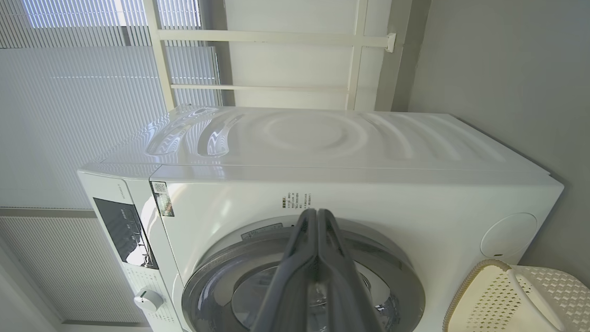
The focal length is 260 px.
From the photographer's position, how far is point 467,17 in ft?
2.307

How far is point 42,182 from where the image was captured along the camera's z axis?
1.439 meters

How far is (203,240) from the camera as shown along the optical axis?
44.9 centimetres

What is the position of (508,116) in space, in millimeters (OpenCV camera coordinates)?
(476, -110, 537)

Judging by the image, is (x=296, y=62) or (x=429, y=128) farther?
(x=296, y=62)

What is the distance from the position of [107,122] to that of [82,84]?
0.189 metres

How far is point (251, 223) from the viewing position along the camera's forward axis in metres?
0.429

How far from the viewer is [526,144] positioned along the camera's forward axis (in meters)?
0.484

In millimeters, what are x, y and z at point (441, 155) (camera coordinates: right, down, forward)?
(274, -20, 461)

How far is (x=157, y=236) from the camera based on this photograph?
453mm

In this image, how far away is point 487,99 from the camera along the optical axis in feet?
2.000

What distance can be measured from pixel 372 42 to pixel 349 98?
23.6 cm

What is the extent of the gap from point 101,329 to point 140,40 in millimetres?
2133

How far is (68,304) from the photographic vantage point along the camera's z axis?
6.207 ft

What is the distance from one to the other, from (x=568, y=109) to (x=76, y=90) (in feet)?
5.573

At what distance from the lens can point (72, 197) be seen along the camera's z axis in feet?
4.830

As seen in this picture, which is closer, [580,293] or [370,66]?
[580,293]

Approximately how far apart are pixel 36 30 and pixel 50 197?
89.5 centimetres

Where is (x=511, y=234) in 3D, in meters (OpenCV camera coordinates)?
(0.386, 0.123, 0.424)

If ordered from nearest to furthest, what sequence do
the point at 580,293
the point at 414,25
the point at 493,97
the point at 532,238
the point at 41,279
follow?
1. the point at 580,293
2. the point at 532,238
3. the point at 493,97
4. the point at 414,25
5. the point at 41,279

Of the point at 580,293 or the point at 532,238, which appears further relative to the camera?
the point at 532,238

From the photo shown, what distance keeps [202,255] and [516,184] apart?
538mm

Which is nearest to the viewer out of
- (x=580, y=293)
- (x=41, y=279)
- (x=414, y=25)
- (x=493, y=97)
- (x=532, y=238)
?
(x=580, y=293)
